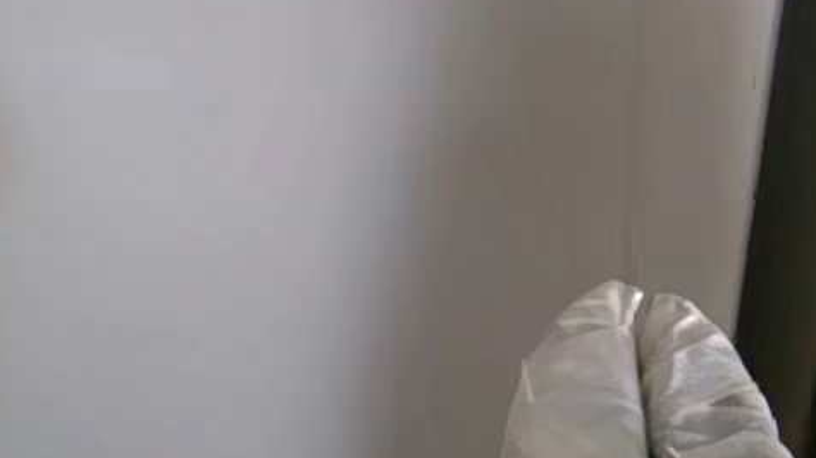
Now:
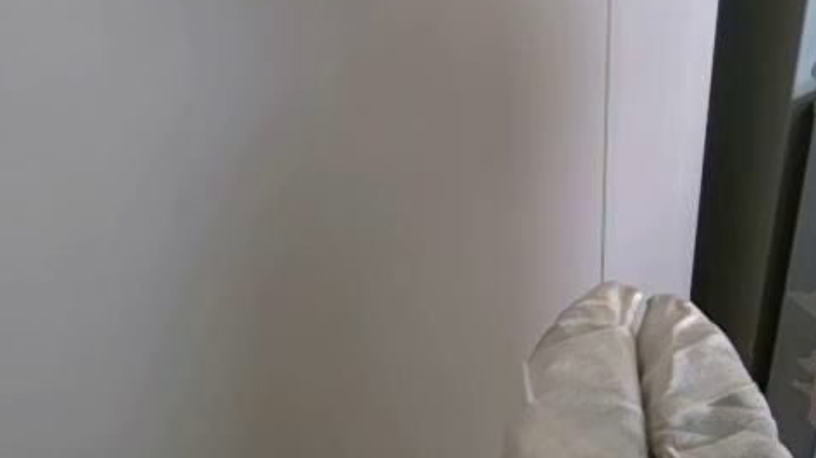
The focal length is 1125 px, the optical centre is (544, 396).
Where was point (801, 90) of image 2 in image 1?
out of view
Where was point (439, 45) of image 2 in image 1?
[418, 238]
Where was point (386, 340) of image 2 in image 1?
out of view
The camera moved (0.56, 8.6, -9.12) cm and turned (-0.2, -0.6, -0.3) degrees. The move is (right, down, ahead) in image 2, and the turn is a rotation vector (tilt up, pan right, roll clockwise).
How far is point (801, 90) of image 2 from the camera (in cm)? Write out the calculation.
In image 1: out of view, so can't triangulate
Estimated depth ≈ 55.5 cm
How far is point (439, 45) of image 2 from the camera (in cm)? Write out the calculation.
In image 1: (418, 238)
Lens distortion: small
Without the rotation = (418, 238) rotated by (0.2, 0.6, 0.3) degrees = (431, 234)
Shift in y = 234 − 45 = 189 px
Pixels from centre = 234 − 396 = -162 px
Depth = (focal length × move down − pixels from centre × move ahead) / shift = (1125 × 8.6 − (-162) × (-9.12)) / 189 = (9675 − 1477.44) / 189 = 8197.56 / 189 = 43.4 cm
